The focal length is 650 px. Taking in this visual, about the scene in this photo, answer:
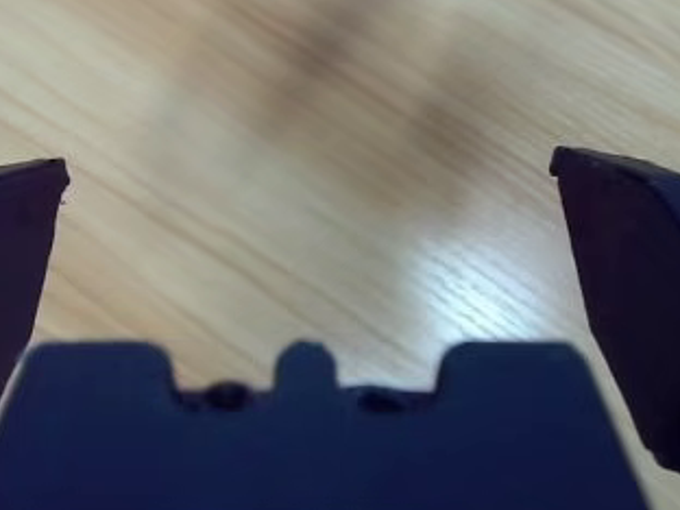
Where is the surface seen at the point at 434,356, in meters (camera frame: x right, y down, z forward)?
(0.035, 0.037, 0.248)

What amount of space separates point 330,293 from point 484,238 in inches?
2.40

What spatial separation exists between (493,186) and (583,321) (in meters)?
0.058

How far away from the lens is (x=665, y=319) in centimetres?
8.9

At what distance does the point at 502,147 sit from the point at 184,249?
0.127m

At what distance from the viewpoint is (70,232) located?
255 mm

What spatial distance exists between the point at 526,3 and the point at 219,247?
0.479ft

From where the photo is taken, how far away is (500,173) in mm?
239

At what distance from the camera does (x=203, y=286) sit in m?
0.253

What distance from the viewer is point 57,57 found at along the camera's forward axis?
0.248 m

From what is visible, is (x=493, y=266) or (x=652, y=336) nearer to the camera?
(x=652, y=336)

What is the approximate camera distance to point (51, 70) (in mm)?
249

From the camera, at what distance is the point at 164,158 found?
0.816ft

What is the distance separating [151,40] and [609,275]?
0.201 m

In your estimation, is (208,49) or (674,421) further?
(208,49)

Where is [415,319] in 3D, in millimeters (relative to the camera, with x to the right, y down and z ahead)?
(28, 24, 247)

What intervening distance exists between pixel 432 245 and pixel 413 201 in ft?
0.058

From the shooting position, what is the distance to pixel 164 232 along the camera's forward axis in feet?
0.826

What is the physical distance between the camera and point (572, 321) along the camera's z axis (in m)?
0.242

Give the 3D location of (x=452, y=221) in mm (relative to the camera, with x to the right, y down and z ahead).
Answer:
(41, -13, 242)
